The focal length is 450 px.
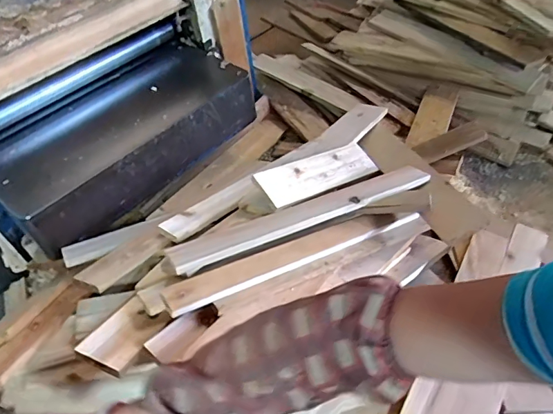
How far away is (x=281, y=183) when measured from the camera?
0.78 m

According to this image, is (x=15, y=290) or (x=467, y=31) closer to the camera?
(x=15, y=290)

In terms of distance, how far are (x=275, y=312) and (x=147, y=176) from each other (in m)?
0.57

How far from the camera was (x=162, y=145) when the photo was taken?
33.78 inches

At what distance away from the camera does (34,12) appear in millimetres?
782

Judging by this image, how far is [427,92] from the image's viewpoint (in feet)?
3.75

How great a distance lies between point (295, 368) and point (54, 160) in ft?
2.19

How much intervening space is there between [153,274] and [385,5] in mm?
1027

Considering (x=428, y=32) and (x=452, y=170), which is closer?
(x=452, y=170)

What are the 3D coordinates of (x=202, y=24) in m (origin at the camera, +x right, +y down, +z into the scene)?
(-0.167, -0.409, 1.005)

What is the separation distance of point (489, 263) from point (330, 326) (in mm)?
556

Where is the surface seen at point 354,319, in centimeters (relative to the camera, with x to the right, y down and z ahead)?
(5.9, 8.6, 33.9)

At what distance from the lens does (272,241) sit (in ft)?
2.35

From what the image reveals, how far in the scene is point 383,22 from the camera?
1221mm

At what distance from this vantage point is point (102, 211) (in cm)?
83.6

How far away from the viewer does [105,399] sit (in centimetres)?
68.0

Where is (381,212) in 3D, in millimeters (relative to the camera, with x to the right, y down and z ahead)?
(180, 9, 769)

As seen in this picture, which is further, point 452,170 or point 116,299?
point 452,170

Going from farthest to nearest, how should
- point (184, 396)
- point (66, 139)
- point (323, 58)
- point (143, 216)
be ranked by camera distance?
point (323, 58) → point (143, 216) → point (66, 139) → point (184, 396)

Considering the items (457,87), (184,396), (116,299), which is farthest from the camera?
(457,87)

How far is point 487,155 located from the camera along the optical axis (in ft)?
3.49

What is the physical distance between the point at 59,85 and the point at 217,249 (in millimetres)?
508

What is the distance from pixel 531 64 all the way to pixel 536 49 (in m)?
0.06
